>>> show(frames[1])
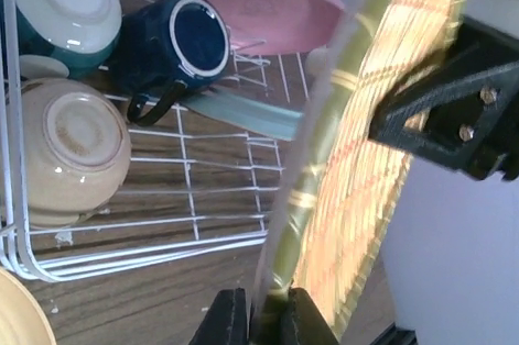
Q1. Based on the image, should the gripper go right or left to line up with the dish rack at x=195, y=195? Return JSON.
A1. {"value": "left"}

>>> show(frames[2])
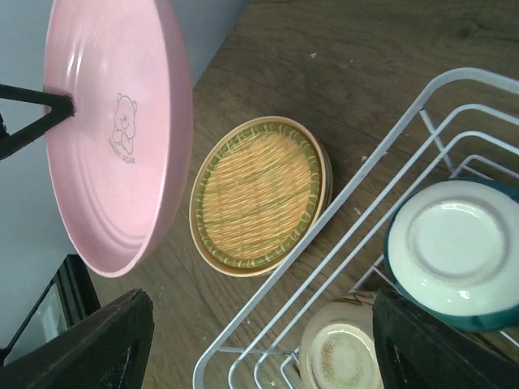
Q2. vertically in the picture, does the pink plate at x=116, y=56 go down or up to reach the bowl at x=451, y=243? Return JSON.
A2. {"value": "down"}

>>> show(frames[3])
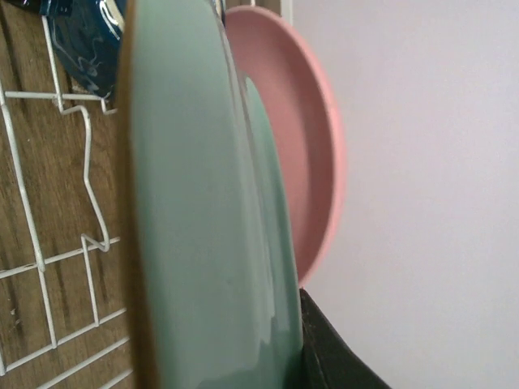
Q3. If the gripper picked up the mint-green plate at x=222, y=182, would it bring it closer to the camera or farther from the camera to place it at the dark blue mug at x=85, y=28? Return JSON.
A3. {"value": "farther"}

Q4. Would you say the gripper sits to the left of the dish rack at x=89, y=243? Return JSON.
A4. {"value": false}

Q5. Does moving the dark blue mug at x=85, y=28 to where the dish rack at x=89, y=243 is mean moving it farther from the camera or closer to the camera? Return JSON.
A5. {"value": "farther"}

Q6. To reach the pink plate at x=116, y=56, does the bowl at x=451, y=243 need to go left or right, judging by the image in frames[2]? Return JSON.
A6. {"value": "left"}

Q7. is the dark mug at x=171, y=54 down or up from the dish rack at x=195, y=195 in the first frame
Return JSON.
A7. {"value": "up"}

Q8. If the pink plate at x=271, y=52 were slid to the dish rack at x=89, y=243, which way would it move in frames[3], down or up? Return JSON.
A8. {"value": "down"}

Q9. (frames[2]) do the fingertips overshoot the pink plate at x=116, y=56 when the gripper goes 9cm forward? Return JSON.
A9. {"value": false}

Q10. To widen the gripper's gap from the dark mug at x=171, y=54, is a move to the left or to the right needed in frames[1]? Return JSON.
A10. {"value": "right"}

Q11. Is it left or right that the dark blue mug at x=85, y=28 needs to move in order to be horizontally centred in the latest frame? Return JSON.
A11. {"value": "right"}

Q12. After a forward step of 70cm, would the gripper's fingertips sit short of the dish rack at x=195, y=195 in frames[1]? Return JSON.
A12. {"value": false}

